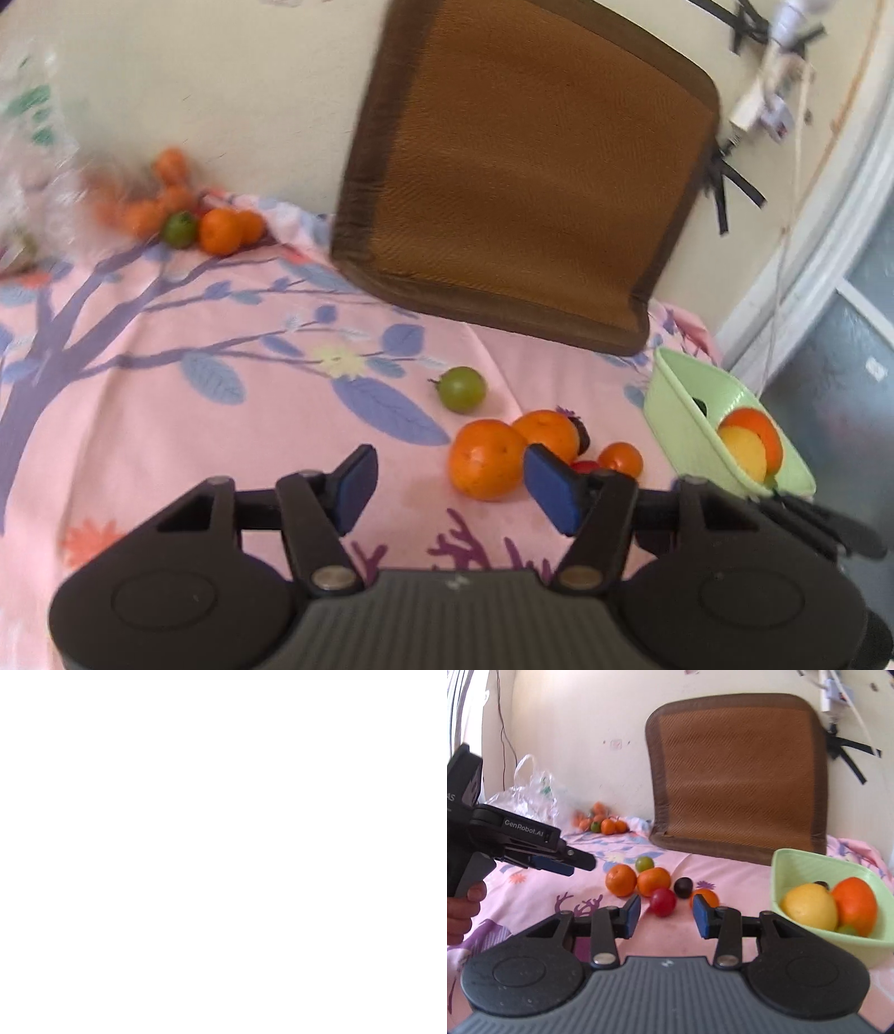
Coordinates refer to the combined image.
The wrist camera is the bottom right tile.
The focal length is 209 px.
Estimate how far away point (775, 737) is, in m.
0.312
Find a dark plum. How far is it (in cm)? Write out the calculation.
Position in the image: (683, 886)
Endpoints: (683, 877), (683, 899)
Size in pixels = 899 - 877 = 22 px
Actual size ≈ 2.6 cm
Distance from the camera = focal length × actual size / size in pixels = 209 × 2.6 / 22 = 24.7 cm
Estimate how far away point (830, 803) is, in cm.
32.5
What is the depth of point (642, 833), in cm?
45.9
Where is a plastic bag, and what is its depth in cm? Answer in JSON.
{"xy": [528, 795], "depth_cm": 46.7}
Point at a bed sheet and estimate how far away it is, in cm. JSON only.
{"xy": [670, 938], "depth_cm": 18.2}
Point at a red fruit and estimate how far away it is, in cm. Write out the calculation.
Position in the image: (662, 902)
Endpoints: (659, 917), (665, 888)
Size in pixels = √((665 - 659)² + (917 - 888)²) = 30 px
Actual size ≈ 3.1 cm
Distance from the camera = focal length × actual size / size in pixels = 209 × 3.1 / 30 = 21.6 cm
